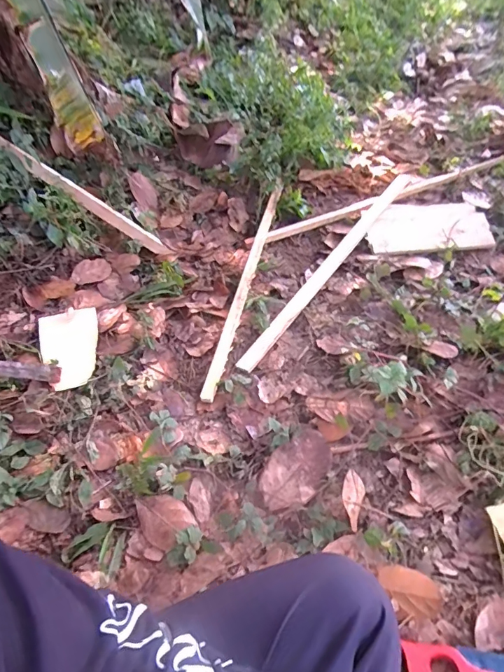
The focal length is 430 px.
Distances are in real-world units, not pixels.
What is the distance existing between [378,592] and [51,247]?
1.012m

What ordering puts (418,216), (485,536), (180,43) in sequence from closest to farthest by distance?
(485,536), (418,216), (180,43)

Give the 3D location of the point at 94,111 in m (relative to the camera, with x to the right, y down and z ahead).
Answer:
(-0.402, -0.572, 1.100)

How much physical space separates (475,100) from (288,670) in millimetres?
2076

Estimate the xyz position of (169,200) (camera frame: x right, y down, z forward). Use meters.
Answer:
(-0.249, -0.407, 1.295)

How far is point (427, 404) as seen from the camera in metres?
0.759

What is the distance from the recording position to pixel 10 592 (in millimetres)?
246

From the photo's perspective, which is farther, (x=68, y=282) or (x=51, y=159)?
(x=51, y=159)

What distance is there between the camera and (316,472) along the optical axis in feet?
2.353

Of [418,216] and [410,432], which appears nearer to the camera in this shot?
[410,432]

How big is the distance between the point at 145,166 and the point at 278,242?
0.501m

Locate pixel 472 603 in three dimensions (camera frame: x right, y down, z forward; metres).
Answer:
(0.293, 0.356, 0.573)

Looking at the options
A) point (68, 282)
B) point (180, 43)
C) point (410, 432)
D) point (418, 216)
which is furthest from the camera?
point (180, 43)

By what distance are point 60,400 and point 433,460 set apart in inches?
27.09

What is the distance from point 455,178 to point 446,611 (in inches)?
47.43

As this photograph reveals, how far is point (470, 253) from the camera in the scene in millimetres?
1082

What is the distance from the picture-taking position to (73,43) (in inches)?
53.71

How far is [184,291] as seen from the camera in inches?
40.83

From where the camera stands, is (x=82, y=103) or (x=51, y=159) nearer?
(x=82, y=103)

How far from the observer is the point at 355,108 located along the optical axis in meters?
1.803

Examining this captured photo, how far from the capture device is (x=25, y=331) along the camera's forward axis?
3.037ft

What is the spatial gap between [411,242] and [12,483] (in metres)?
1.023

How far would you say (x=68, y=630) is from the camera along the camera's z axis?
275 millimetres
